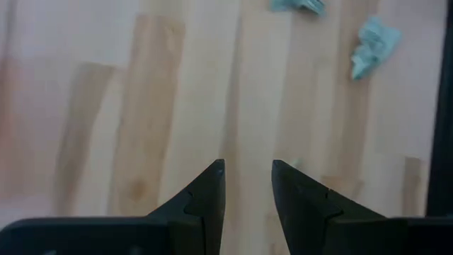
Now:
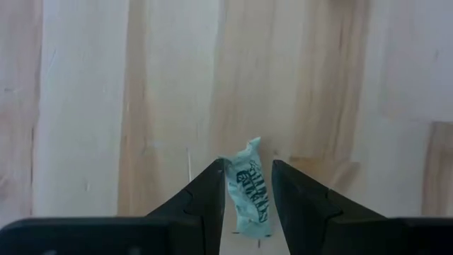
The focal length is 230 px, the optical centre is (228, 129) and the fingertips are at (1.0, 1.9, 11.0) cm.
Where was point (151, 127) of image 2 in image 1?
[238, 155]
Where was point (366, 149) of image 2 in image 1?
[368, 173]
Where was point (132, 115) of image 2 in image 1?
[226, 147]
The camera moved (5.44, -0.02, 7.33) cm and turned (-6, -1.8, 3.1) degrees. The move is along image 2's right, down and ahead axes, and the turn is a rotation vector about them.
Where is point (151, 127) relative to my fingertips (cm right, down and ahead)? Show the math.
In image 1: (238, 155)
Lens distortion: small
Without the rotation = (238, 155) rotated by (6, 1.8, -3.1) degrees = (246, 130)
Disparity in x = 246 - 151 = 95 px
Pixels from centre = 246 - 228 = 18 px
Depth = (focal length × move right - pixels from centre × move ahead) / disparity = (230 × 5.44 - 18 × 7.33) / 95 = (1251.2 - 131.94) / 95 = 1119.26 / 95 = 11.8 cm
Right of the camera = (x - centre x) × depth / focal length = (151 - 228) × 11.8 / 230 = -4.0 cm
Down from the camera = (y - centre y) × depth / focal length = (127 - 129) × 11.8 / 230 = -0.1 cm
From the fingertips = (right, down, depth) - fingertips = (-4.0, -0.1, 11.8) - (1.0, 1.9, 11.0) = (-5.0, -2.0, 0.8) cm
Is that point where the fingertips would close? maybe
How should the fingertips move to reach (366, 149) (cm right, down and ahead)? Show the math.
In image 1: (368, 173)
Lens distortion: small
Without the rotation = (368, 173) rotated by (6, 1.8, -3.1) degrees = (378, 141)
Disparity in x = 378 - 366 = 12 px
Pixels from centre = 378 - 228 = 150 px
Depth = (focal length × move right - pixels from centre × move ahead) / disparity = (230 × 5.44 - 150 × 7.33) / 12 = (1251.2 - 1099.5) / 12 = 151.7 / 12 = 12.6 cm
Right of the camera = (x - centre x) × depth / focal length = (366 - 228) × 12.6 / 230 = 7.6 cm
Down from the camera = (y - centre y) × depth / focal length = (149 - 129) × 12.6 / 230 = 1.1 cm
From the fingertips = (right, down, depth) - fingertips = (7.6, 1.1, 12.6) - (1.0, 1.9, 11.0) = (6.6, -0.8, 1.6) cm
Is that point where the fingertips would close? no
